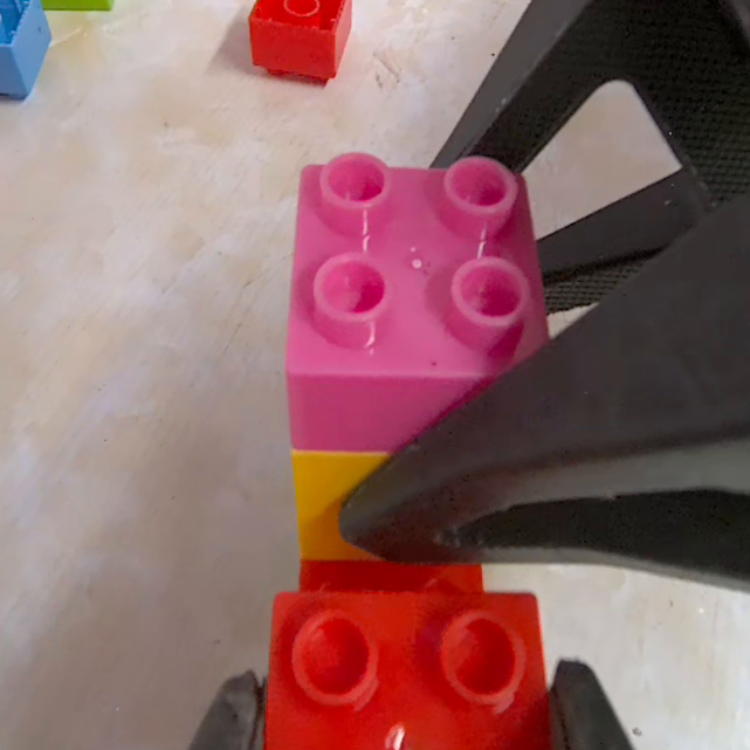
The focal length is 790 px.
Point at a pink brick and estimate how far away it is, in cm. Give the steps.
Pixel: (418, 301)
Edge pixels: (415, 436), (418, 170)
Apparent size = √((418 − 415)² + (436 − 170)²) = 266 px
Actual size ≈ 3.5 cm
Depth = focal length × actual size ÷ apparent size = 790 × 3.5 ÷ 266 = 10.4 cm
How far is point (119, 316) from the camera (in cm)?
23.1
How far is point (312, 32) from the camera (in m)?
0.28
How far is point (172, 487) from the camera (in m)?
0.20
